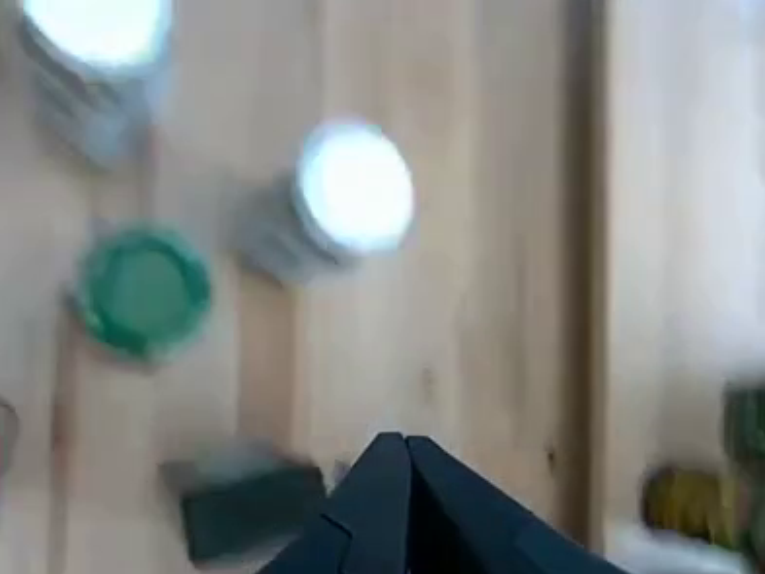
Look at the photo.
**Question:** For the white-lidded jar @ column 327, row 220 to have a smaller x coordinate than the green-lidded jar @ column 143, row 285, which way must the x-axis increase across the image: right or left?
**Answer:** left

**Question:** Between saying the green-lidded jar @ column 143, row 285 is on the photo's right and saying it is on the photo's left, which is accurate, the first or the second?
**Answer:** the second

